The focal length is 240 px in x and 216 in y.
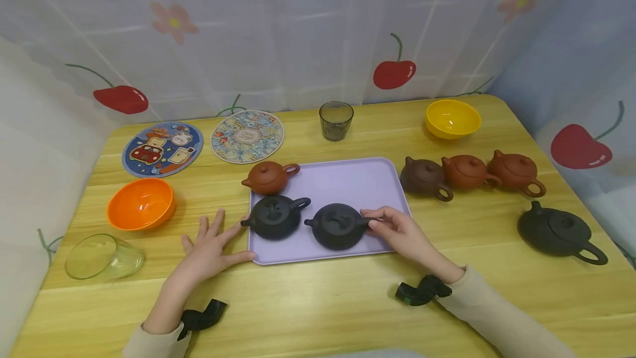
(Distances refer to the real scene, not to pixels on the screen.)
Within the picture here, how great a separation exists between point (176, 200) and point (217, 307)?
254mm

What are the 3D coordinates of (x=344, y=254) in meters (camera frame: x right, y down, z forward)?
(0.049, 0.147, 0.414)

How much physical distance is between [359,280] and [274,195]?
0.233 metres

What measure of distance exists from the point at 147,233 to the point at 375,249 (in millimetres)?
429

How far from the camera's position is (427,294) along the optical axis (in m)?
0.347

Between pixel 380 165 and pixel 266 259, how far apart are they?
30.4 cm

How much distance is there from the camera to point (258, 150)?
54.7 centimetres

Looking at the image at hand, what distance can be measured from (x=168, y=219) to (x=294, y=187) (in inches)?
9.91

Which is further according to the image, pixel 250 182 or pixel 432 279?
pixel 250 182

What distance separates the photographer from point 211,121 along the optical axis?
0.605m

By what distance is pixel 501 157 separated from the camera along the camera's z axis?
455mm

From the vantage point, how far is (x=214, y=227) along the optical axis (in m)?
0.431

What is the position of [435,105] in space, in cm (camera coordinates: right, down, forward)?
(25.9, -17.6, 51.3)

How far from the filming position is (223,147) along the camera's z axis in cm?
55.3

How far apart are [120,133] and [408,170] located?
68.4cm

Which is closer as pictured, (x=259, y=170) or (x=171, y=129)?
(x=259, y=170)

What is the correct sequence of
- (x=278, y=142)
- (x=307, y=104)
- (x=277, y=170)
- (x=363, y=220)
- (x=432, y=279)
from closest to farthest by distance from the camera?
1. (x=432, y=279)
2. (x=363, y=220)
3. (x=277, y=170)
4. (x=278, y=142)
5. (x=307, y=104)

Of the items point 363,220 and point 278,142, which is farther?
point 278,142

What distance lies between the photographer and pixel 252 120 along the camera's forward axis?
59.6cm

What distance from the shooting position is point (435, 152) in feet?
1.723

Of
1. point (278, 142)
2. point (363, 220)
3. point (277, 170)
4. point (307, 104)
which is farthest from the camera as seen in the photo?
point (307, 104)

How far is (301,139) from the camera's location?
0.571 m

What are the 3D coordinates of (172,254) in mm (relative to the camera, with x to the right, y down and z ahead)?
(-262, 153, 433)
